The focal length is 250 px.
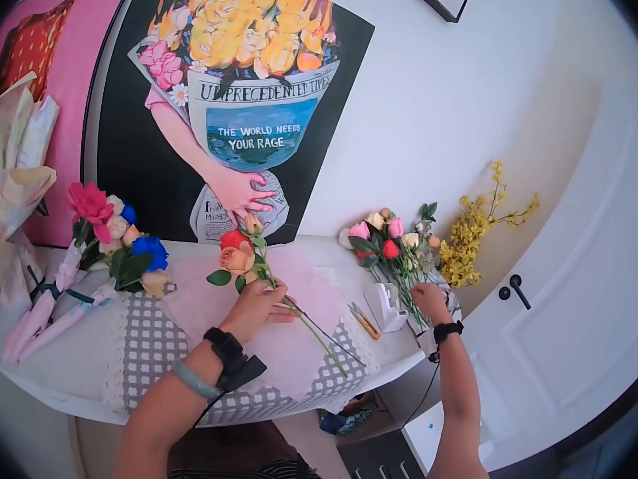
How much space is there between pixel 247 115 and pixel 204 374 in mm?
408

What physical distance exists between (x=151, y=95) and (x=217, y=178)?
0.208 m

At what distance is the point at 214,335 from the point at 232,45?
0.442 metres

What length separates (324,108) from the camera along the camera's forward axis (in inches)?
16.76

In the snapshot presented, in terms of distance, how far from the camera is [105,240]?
0.254 meters

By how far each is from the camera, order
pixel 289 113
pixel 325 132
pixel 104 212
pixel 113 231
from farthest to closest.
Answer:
pixel 325 132 → pixel 289 113 → pixel 113 231 → pixel 104 212

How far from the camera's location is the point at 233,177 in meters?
0.438

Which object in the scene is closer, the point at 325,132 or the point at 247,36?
the point at 247,36

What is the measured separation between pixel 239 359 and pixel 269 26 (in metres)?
0.517

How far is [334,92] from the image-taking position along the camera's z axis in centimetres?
41.3

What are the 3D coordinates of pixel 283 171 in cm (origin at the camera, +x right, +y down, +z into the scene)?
(-7.1, -13.7, 47.5)

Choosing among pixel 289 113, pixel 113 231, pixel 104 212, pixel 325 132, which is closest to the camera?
pixel 104 212

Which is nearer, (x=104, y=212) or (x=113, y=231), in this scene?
(x=104, y=212)

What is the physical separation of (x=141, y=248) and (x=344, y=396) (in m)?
0.490

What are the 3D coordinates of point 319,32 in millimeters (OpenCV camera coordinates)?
(3, -371, 325)

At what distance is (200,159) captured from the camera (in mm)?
389

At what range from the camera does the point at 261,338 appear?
0.356 m

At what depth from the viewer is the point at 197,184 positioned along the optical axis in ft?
1.361

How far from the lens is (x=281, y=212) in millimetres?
529

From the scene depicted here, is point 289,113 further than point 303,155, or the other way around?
point 303,155

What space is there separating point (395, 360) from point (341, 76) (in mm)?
582

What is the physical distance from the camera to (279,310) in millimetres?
389

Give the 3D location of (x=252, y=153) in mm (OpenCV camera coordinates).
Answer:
(-123, -159, 425)
